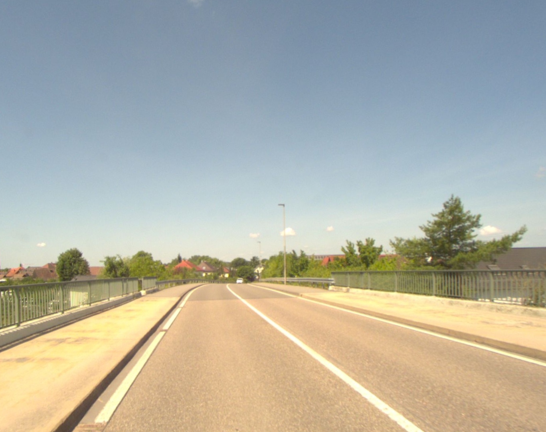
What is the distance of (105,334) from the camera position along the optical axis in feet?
26.6

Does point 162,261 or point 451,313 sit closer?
point 451,313

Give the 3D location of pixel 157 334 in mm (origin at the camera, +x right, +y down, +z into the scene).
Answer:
(-3113, 3134, 9056)

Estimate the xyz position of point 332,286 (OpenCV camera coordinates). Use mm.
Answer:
(3897, 4946, 26104)

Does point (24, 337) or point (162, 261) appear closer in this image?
point (24, 337)

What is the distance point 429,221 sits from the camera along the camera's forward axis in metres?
19.0

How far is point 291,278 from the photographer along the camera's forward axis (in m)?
34.7

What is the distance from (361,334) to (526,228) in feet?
46.4

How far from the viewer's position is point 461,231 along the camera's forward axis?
62.1 feet

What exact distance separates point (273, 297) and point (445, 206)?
9.39 meters

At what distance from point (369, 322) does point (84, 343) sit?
26.1 ft

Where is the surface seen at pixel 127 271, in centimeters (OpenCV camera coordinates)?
(-1658, 607, 3868)

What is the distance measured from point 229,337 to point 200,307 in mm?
8088

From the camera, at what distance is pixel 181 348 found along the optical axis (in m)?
7.27

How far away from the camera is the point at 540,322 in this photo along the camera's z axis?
30.5 feet

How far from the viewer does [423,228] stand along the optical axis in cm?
1895

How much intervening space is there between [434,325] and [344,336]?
7.64 feet

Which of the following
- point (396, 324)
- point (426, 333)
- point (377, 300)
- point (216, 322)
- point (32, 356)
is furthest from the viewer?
point (377, 300)

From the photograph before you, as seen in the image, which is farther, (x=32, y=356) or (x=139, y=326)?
(x=139, y=326)

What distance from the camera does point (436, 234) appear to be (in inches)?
744

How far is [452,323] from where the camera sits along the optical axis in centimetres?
967

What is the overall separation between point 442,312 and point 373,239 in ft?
81.5

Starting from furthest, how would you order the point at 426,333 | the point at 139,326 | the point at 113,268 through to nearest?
the point at 113,268 → the point at 139,326 → the point at 426,333
